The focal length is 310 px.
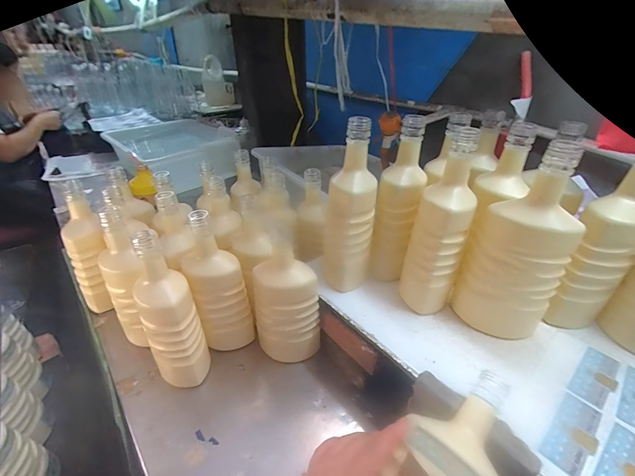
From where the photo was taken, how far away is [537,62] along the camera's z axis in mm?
686

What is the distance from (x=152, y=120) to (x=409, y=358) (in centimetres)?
117.8

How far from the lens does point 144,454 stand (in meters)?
0.399

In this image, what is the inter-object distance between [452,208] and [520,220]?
7.4 cm

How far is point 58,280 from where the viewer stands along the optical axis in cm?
109.3

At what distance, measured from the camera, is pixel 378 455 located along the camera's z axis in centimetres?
27.5

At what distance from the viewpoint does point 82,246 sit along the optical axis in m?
0.530

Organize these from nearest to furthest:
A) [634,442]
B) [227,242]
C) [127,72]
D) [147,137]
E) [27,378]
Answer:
[634,442]
[227,242]
[27,378]
[127,72]
[147,137]

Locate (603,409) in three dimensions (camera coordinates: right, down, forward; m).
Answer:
(0.315, 0.188, 0.336)

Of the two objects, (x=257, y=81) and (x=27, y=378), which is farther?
(x=257, y=81)

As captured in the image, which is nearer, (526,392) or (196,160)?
(526,392)

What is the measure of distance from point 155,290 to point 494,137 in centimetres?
56.3

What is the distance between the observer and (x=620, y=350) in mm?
407

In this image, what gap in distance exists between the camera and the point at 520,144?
0.409m

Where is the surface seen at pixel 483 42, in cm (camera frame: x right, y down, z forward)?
(40.0, -47.1, 73.6)

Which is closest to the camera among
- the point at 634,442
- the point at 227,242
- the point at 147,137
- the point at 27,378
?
the point at 634,442

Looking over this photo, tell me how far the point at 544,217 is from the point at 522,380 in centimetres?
19.5

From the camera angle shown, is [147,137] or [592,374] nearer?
[592,374]

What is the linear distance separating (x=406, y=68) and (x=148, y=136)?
888 millimetres

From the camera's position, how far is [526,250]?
356 millimetres

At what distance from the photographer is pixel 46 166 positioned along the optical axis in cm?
110.0

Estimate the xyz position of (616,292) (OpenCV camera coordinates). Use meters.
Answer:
(0.401, 0.074, 0.410)

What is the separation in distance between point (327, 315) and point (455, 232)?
0.226 m
